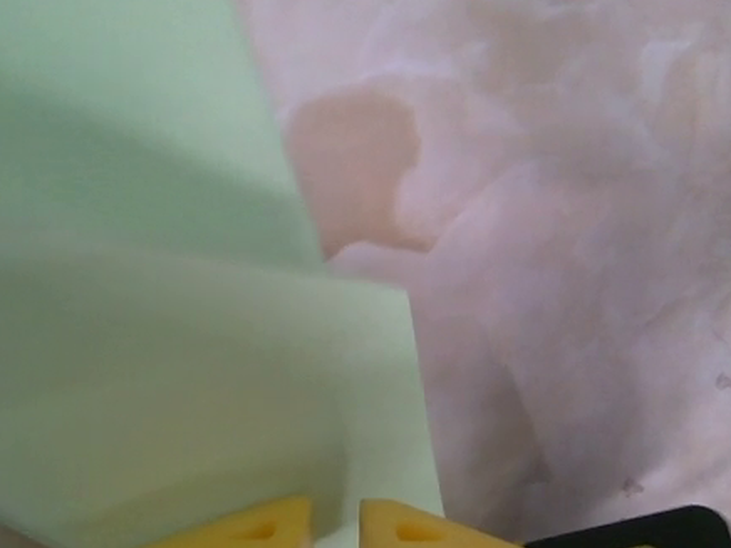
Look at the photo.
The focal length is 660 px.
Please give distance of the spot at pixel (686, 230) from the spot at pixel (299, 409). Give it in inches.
roughly 4.8 in

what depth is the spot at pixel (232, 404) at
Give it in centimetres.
roughly 9.5 cm

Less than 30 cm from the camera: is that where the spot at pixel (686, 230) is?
yes

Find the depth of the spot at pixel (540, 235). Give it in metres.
roughly 0.136 m

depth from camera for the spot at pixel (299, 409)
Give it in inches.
roughly 4.1 in

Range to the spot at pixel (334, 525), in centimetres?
roughly 11.0 cm

